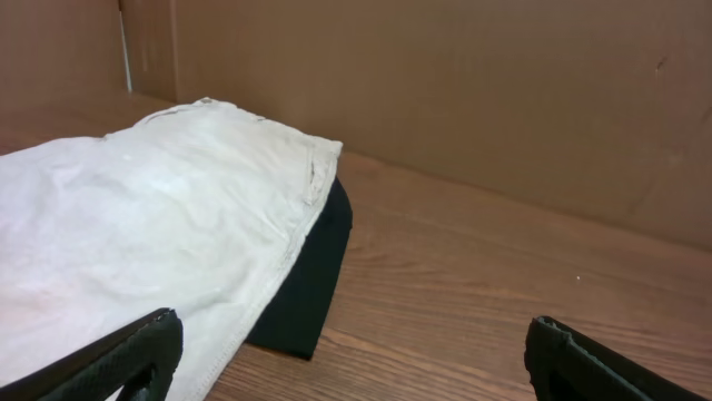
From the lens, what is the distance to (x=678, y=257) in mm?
556

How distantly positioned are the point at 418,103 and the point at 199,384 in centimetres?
47.4

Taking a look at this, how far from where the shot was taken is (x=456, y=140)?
0.586 m

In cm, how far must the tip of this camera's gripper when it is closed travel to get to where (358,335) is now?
22.1

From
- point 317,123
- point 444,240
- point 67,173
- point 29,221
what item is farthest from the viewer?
point 317,123

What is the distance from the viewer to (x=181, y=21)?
580mm

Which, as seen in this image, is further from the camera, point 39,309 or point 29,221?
point 29,221

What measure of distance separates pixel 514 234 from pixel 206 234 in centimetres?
40.1

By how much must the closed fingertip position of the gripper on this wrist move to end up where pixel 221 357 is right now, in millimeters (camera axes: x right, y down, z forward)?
(-95, 76, 159)

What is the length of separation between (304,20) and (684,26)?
505mm

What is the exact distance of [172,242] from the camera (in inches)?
11.75

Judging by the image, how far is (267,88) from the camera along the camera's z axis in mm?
603

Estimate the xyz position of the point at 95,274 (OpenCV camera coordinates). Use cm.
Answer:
(-19.3, 5.3, 26.3)

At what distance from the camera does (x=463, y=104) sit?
0.554 m

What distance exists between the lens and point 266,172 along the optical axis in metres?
0.414

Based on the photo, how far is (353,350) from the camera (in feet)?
0.944

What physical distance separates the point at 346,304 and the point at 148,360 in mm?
257

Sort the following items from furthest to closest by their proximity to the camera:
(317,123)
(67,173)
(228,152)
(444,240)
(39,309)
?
(317,123), (444,240), (228,152), (67,173), (39,309)

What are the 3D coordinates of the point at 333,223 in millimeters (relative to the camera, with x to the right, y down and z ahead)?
(-29, 25, 428)

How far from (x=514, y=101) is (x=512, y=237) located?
20.4 centimetres

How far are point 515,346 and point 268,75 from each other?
520mm

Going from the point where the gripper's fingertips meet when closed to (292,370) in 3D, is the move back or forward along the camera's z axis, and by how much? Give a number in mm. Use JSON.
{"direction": "forward", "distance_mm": 167}

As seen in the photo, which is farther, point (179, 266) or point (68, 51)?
point (68, 51)

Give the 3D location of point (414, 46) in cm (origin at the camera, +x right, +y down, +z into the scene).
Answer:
(8.2, -22.7, 52.5)

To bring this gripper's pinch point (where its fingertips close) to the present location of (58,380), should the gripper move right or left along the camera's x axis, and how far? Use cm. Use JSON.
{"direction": "left", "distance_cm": 4.8}

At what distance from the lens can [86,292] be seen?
252 mm

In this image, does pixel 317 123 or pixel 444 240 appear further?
pixel 317 123
